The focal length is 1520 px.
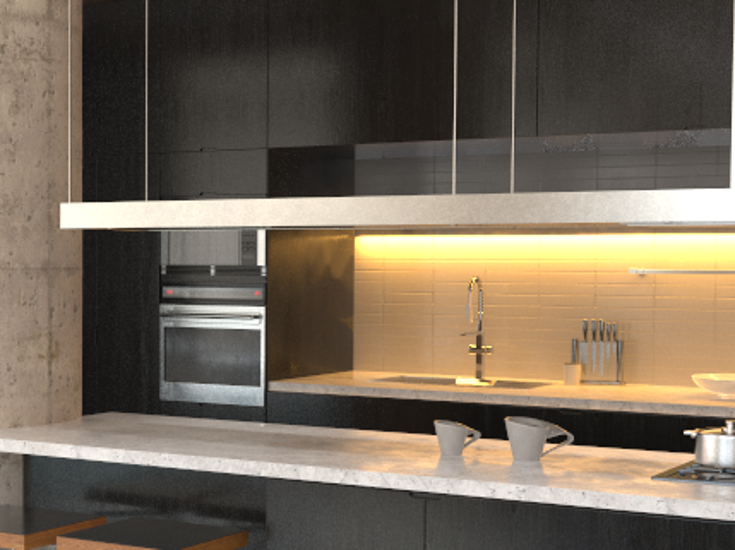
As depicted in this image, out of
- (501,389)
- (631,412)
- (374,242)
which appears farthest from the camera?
(374,242)

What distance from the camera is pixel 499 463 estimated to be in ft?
16.0

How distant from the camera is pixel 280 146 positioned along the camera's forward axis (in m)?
7.91

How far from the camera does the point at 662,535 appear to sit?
424 centimetres

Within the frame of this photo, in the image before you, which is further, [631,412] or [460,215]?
[631,412]

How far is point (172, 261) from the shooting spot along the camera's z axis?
8.22m

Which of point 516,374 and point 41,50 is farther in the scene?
point 516,374

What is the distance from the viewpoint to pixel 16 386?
5.62m

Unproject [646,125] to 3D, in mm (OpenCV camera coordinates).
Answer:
(1239, -666, 7076)

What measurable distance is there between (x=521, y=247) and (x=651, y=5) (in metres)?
1.77

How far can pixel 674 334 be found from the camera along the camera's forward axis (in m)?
8.06

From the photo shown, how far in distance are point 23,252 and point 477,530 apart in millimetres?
2152

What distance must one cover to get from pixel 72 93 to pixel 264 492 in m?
1.82

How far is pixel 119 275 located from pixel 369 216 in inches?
149

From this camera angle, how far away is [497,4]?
7.39 metres

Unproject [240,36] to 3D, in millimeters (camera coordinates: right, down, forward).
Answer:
(-668, -1251, 8008)

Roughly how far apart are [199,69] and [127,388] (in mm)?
1796

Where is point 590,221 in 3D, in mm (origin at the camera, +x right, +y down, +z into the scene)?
(639, -152, 4547)

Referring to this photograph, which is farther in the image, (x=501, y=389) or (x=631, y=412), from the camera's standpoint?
(x=501, y=389)

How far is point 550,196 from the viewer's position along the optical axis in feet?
15.1

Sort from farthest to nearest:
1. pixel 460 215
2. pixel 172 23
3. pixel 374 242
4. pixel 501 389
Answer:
pixel 374 242, pixel 172 23, pixel 501 389, pixel 460 215

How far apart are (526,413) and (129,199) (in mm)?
2531

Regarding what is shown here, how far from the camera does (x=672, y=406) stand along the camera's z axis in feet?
23.1
